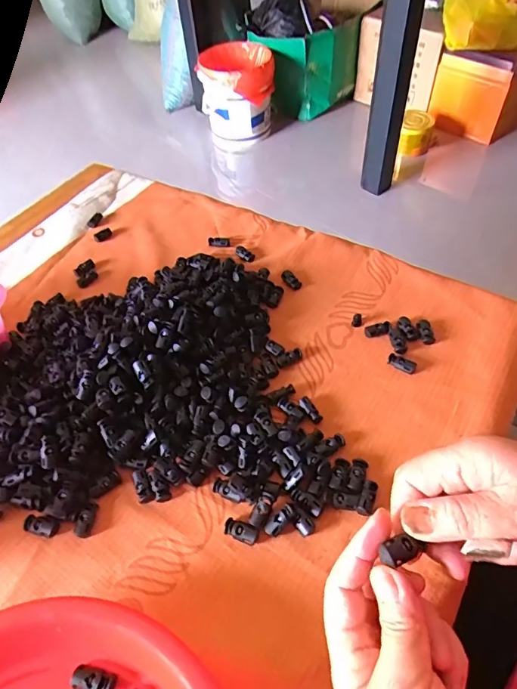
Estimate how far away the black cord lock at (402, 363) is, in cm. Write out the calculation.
Opposite edges: (388, 356), (416, 370)
Actual size: about 3.1 cm
Size in the image = sqrt((416 - 388)^2 + (370 - 356)^2) = 31 px
Focal length: about 450 px
Distance from the camera = focal length * actual size / size in the image = 450 * 3.1 / 31 = 45.0 cm
